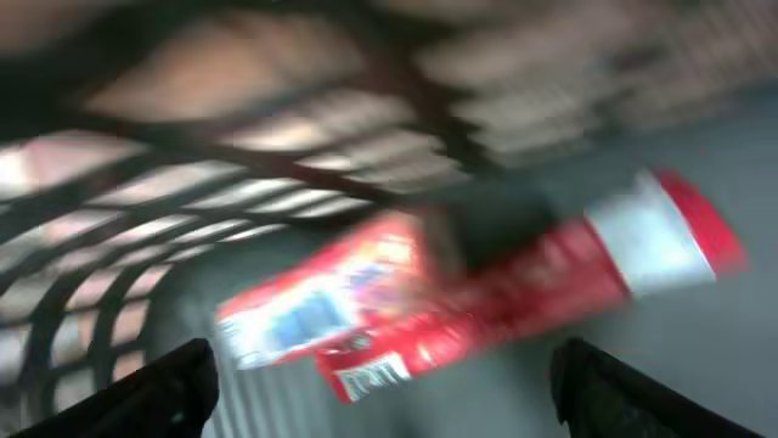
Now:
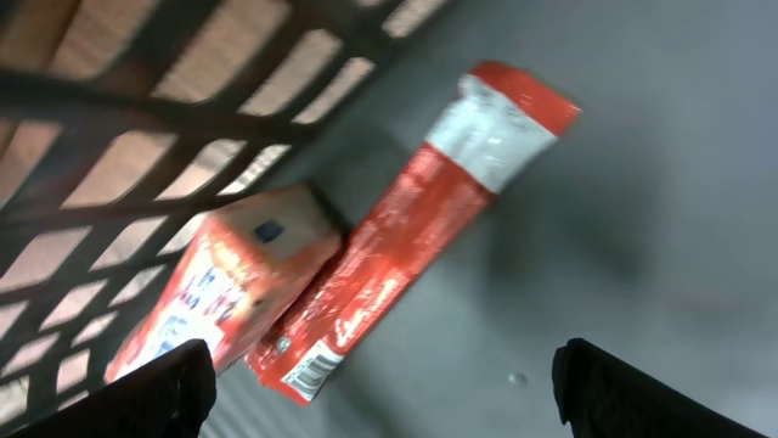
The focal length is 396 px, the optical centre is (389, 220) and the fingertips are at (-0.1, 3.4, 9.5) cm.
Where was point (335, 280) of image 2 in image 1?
[441, 307]
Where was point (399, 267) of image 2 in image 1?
[508, 324]
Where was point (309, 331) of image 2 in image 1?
[392, 340]
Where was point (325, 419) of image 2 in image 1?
[356, 423]
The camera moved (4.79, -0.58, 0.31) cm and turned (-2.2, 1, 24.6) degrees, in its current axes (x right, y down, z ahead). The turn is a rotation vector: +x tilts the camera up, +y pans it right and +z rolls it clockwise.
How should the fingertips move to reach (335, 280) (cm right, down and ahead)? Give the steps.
Match in image 1: (441, 307)
Lens distortion: small
Without the rotation = (441, 307) rotated by (2.2, -1, -24.6) degrees = (462, 264)
Disparity in x = 462 - 335 = 127 px
Pixels from centre = 462 - 389 = 73 px
Depth = (focal length × move right - pixels from centre × move ahead) / disparity = (396 × 4.79 - 73 × 0.31) / 127 = (1896.84 - 22.63) / 127 = 1874.21 / 127 = 14.8 cm
Right of the camera = (x - centre x) × depth / focal length = (335 - 389) × 14.8 / 396 = -2.0 cm
Down from the camera = (y - centre y) × depth / focal length = (280 - 220) × 14.8 / 396 = 2.2 cm
Offset = (right, down, depth) - fingertips = (-2.0, 2.2, 14.8) - (-0.1, 3.4, 9.5) = (-1.9, -1.2, 5.3) cm
Between the fingers? no
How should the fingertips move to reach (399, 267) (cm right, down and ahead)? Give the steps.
Match in image 1: (508, 324)
Lens distortion: small
Without the rotation = (508, 324) rotated by (2.2, -1, -24.6) degrees = (529, 251)
Disparity in x = 529 - 399 = 130 px
Pixels from centre = 529 - 389 = 140 px
Depth = (focal length × move right - pixels from centre × move ahead) / disparity = (396 × 4.79 - 140 × 0.31) / 130 = (1896.84 - 43.4) / 130 = 1853.44 / 130 = 14.3 cm
Right of the camera = (x - centre x) × depth / focal length = (399 - 389) × 14.3 / 396 = 0.4 cm
Down from the camera = (y - centre y) × depth / focal length = (267 - 220) × 14.3 / 396 = 1.7 cm
Offset = (right, down, depth) - fingertips = (0.4, 1.7, 14.3) - (-0.1, 3.4, 9.5) = (0.5, -1.7, 4.8) cm
Between the fingers? no
